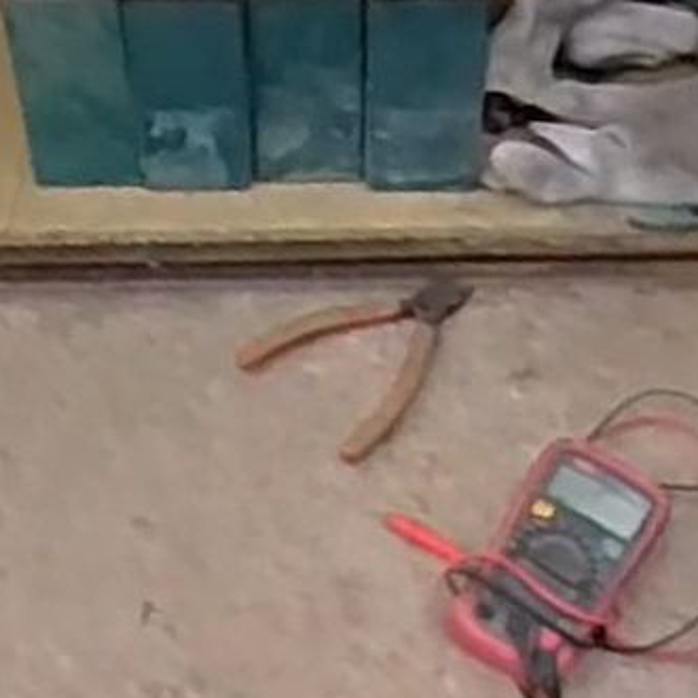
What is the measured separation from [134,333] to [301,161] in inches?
6.74

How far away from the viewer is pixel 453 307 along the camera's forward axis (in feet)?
3.46

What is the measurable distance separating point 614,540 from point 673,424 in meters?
0.12

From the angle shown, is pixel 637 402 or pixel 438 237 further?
pixel 438 237

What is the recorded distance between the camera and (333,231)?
111.8 cm

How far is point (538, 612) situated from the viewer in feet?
2.93

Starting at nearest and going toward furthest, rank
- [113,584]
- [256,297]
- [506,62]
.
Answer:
[113,584]
[256,297]
[506,62]

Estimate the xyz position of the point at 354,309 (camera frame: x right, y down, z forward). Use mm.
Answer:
(3, -24, 1060)

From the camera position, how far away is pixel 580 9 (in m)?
1.20

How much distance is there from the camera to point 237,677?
2.988 ft

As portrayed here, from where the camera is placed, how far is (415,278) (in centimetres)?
109.0

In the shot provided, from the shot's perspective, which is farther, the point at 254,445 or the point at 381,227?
the point at 381,227

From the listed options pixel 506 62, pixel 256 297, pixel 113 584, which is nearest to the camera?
pixel 113 584

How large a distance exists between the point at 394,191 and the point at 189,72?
0.16m

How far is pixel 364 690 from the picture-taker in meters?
0.90

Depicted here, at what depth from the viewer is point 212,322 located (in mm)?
1070

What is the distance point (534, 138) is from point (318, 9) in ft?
0.56

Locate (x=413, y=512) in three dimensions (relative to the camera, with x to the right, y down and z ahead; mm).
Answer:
(38, 96, 975)

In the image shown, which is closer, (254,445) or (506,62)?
(254,445)

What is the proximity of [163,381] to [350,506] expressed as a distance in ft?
0.50

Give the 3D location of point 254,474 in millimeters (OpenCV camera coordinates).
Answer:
(-56, 75, 995)

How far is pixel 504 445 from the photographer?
1.00 m

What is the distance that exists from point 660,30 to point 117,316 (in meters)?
0.44
